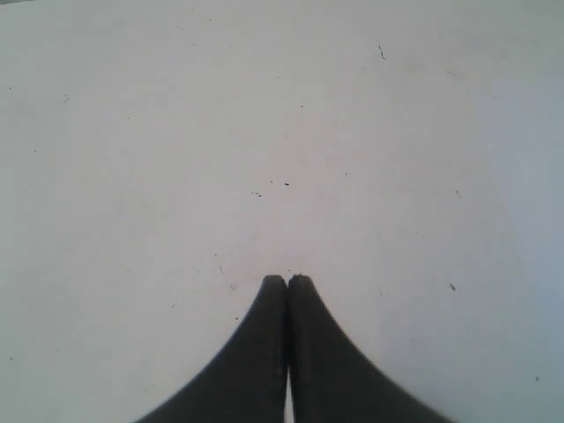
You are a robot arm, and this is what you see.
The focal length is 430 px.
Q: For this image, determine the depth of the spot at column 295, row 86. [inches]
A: Around 15.8in.
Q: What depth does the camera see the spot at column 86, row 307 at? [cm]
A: Around 25.2cm.
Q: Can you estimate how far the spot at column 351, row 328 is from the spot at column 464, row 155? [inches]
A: Around 6.4in.
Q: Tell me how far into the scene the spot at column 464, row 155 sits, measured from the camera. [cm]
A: Around 31.6cm.
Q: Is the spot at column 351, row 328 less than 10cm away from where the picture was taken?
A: Nope.
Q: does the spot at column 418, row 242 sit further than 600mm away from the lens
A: Nope.
